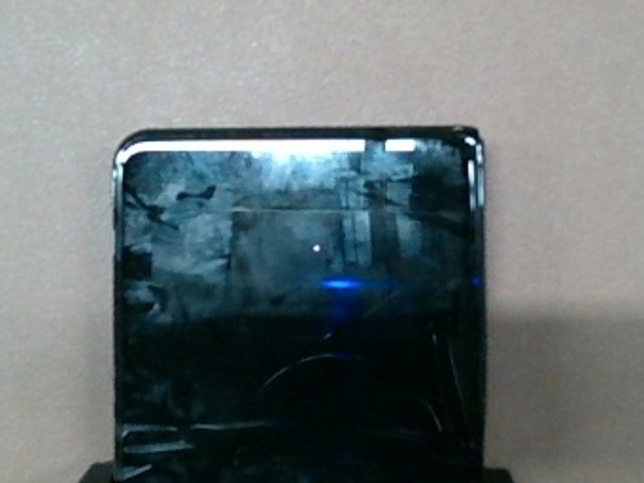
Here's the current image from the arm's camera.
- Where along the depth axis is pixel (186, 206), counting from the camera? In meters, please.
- About 0.140 m from the camera.
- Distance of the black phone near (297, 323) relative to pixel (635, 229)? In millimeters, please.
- Estimated: 73 mm.
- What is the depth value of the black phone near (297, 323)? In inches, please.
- That's 5.5 in.
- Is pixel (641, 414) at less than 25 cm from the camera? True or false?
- True.
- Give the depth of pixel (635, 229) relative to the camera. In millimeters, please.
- Approximately 150 mm.
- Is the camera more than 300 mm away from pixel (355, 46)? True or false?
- False.
